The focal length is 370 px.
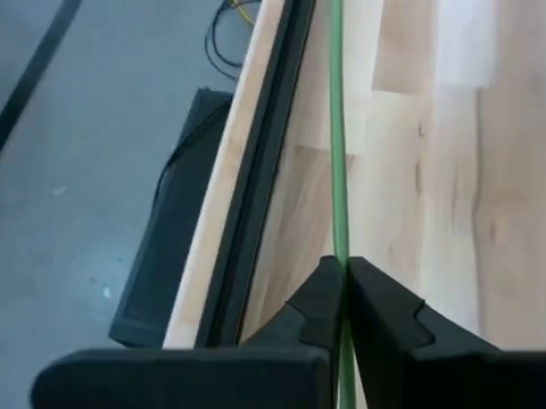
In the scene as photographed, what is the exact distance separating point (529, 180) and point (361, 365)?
20.4cm

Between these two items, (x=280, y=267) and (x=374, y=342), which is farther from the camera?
(x=280, y=267)

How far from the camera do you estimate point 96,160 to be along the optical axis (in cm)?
128.8

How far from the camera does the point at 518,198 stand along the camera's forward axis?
21.6 cm

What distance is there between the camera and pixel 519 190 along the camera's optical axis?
0.218 m

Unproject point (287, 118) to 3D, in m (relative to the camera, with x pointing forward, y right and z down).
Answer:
(0.252, 0.010, -0.059)

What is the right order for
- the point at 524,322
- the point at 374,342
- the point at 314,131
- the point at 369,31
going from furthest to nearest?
the point at 369,31 → the point at 314,131 → the point at 524,322 → the point at 374,342

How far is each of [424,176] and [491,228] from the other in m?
0.052

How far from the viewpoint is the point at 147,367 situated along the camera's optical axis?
36 millimetres

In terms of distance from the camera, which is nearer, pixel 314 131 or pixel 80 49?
pixel 314 131

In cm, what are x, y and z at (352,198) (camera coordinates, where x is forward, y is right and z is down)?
(22.9, 5.0, -0.4)

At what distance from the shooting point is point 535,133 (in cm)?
23.0

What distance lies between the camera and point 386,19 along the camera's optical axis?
0.275m

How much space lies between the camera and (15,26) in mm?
1546

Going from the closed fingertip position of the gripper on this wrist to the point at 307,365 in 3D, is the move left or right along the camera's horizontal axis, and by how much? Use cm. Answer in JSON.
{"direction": "left", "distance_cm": 1.8}

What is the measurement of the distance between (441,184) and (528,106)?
9.0cm

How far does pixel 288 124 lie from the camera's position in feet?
0.826

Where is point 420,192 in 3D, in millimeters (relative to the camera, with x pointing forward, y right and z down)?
(225, 94, -8)

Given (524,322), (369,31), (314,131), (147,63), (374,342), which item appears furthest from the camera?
(147,63)

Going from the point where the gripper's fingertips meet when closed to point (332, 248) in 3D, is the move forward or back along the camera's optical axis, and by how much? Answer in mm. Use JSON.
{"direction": "forward", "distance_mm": 112}

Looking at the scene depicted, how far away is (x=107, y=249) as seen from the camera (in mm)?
1172

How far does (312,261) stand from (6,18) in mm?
1881

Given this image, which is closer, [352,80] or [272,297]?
[272,297]

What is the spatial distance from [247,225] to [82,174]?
122.3cm

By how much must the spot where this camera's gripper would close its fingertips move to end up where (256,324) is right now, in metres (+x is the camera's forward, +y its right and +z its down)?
(0.101, -0.031, 0.048)

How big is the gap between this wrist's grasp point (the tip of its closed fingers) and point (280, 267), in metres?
0.114

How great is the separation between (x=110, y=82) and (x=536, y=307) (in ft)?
4.908
